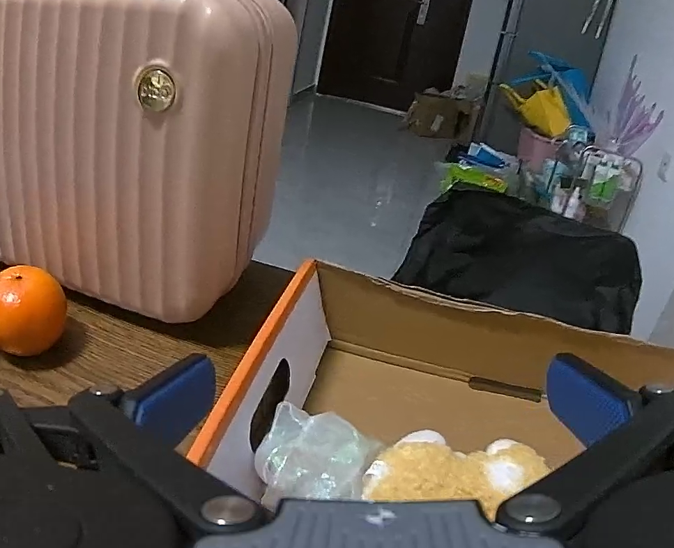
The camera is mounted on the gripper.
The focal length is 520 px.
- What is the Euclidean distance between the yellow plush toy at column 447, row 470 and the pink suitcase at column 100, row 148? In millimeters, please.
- 272 millimeters
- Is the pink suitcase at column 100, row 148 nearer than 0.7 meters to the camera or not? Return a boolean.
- true
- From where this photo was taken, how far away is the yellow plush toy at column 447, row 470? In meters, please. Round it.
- 0.23 meters
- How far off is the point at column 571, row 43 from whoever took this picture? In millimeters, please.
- 2368 millimeters
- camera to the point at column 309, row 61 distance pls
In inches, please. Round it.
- 164 inches
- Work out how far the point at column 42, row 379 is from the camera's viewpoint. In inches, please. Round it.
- 12 inches
